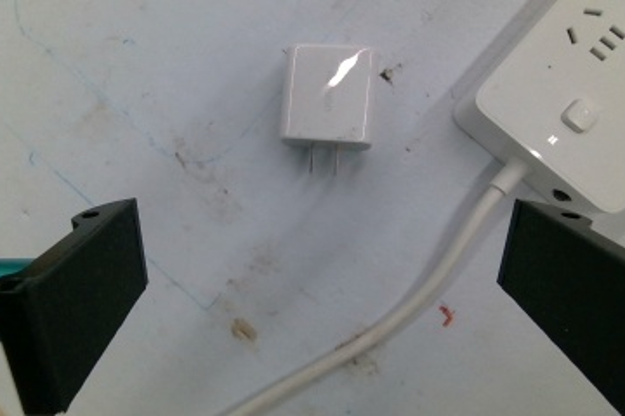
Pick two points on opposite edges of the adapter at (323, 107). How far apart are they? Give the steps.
Actual size ≈ 4.3 cm
Edge pixels: (283, 104), (370, 112)
Size in pixels = √((370 - 283)² + (112 - 104)²) = 87 px
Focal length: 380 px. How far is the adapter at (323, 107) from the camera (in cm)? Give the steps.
Depth = focal length · actual size / size in pixels = 380 · 4.3 / 87 = 18.8 cm
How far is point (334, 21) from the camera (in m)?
0.215
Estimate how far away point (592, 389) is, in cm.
19.7
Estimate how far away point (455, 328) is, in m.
0.204
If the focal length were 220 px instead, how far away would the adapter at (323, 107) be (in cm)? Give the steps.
Depth = focal length · actual size / size in pixels = 220 · 4.3 / 87 = 10.9 cm
